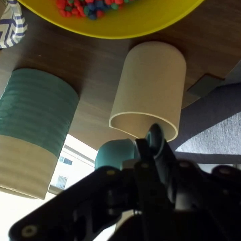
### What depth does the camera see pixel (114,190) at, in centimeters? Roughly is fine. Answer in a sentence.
Pixel (114,190) lies at roughly 12 centimeters from the camera.

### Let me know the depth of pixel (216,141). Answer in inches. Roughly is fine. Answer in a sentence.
The estimated depth of pixel (216,141) from the camera is 61 inches.

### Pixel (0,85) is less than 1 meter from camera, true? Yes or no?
Yes

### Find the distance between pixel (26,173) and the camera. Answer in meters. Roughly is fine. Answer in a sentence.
From the viewpoint of this photo, pixel (26,173) is 0.38 meters away.

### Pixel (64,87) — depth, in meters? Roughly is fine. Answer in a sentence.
The range from the camera to pixel (64,87) is 0.45 meters.

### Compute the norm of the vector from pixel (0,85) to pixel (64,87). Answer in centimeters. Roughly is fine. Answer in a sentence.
The real-world distance between pixel (0,85) and pixel (64,87) is approximately 18 centimeters.

